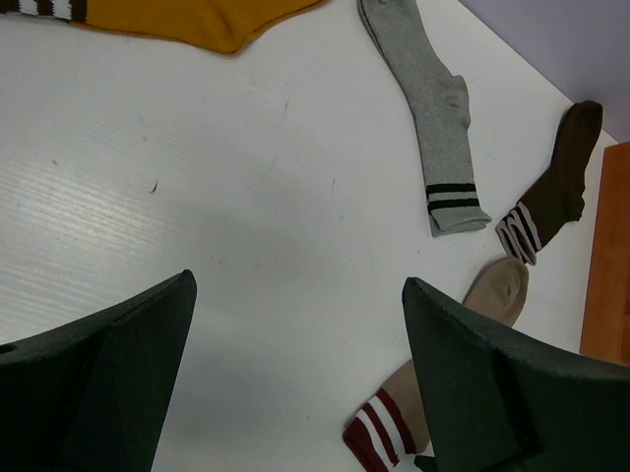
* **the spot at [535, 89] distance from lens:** 55.4 centimeters
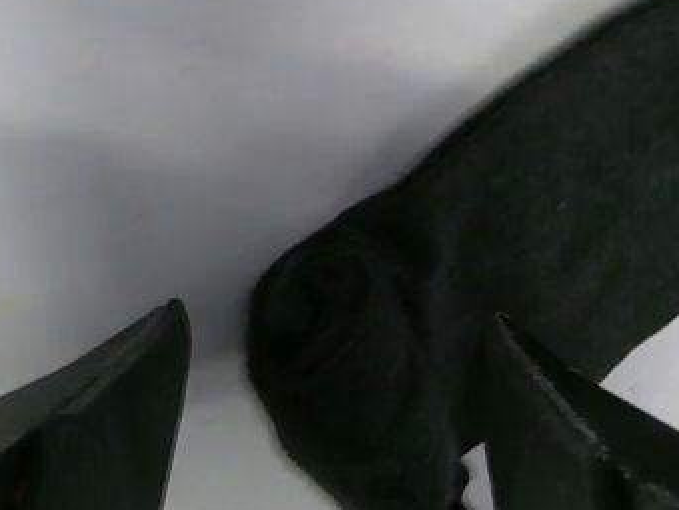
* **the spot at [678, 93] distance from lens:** 16.6 centimeters
